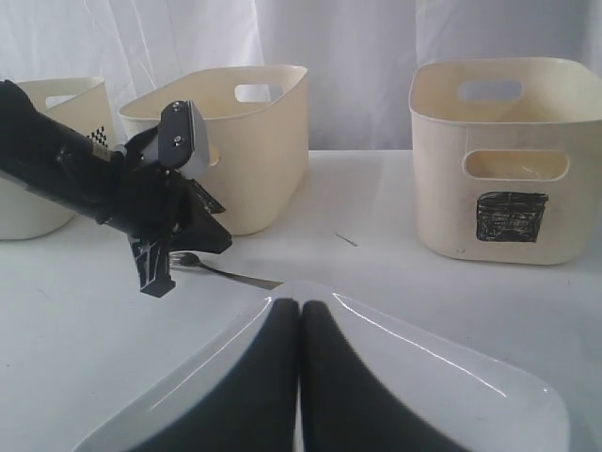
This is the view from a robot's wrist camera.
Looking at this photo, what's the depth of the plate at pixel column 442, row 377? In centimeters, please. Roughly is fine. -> 35 centimeters.
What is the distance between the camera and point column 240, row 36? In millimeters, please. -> Around 779 millimeters.
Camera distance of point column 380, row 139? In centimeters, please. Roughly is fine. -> Looks like 80 centimeters.
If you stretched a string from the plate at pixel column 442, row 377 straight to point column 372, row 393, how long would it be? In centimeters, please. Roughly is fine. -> Around 30 centimeters, point to point.
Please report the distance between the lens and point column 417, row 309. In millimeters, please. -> It's about 413 millimeters away.
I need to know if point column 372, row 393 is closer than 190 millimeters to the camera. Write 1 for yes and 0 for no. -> 1
